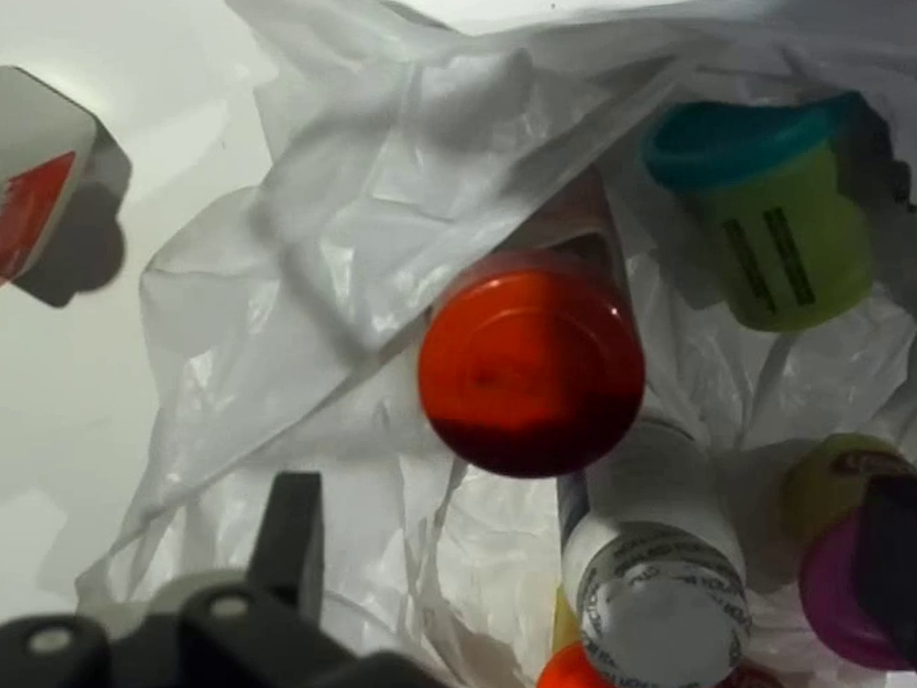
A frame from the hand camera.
Operator: So how far is the teal-lidded tub seen at (771, 213) from the red-lidded jar seen at (531, 366), in millimetres? A rough figure will do. Number only.
Robot: 89
Operator: Would you mind estimating how wide the red-lidded jar is, in millimetres? A rough figure will do. Number only.
Robot: 40
Operator: Which of the two, the teal-lidded tub or the red-lidded jar, is further from the camera?
Robot: teal-lidded tub
